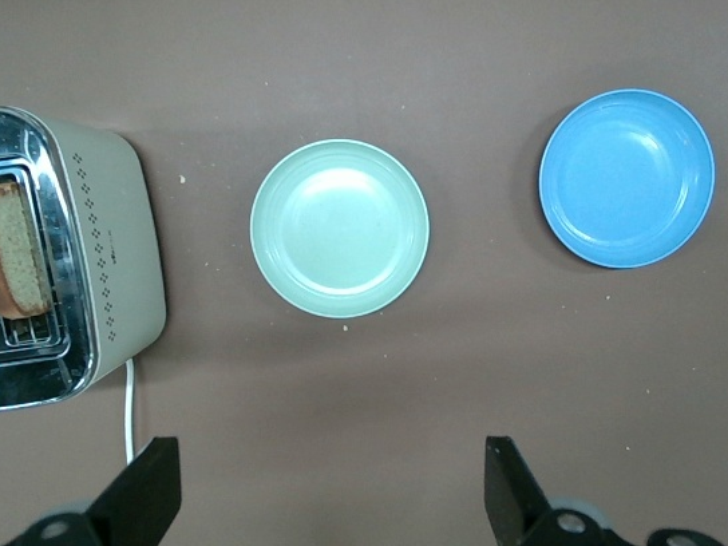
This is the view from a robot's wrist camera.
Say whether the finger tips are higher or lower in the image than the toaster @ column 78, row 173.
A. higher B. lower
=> B.
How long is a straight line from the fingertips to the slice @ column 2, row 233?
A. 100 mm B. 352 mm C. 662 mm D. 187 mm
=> B.
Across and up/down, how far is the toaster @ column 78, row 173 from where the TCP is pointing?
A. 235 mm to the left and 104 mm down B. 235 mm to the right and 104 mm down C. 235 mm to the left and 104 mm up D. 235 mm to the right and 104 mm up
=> C.
